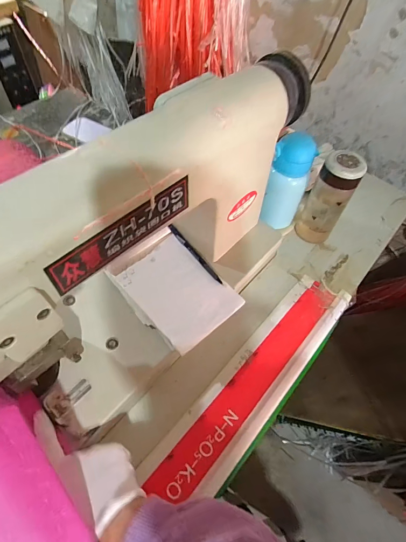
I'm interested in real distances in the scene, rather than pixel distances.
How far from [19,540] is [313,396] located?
81.0 cm

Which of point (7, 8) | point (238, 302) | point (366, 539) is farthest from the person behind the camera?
point (7, 8)

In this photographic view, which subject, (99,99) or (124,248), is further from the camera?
(99,99)

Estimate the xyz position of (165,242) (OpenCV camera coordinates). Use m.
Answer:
(-0.062, -0.047, 0.514)

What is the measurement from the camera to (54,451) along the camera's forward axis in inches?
13.64

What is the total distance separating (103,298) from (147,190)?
233 mm

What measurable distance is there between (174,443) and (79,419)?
128 mm

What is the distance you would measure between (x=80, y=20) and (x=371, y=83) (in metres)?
0.977

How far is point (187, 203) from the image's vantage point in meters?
0.347

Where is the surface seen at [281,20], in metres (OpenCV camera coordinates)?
(0.189, -0.598, 0.746)

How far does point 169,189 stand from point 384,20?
670 millimetres

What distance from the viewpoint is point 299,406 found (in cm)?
94.6

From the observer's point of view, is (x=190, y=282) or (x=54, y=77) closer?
(x=190, y=282)

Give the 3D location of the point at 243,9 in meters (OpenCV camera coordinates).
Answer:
(0.096, -0.617, 0.737)

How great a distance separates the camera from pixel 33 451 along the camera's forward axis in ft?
0.897

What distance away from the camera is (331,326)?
513mm

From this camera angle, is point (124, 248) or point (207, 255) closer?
point (124, 248)

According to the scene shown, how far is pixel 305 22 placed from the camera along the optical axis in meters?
0.713

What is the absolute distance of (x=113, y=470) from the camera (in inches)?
12.56

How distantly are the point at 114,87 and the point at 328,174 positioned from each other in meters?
1.058

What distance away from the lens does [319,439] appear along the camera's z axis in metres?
0.999

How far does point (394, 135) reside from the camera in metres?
0.754

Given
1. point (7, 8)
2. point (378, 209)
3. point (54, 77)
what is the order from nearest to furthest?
point (378, 209) → point (7, 8) → point (54, 77)
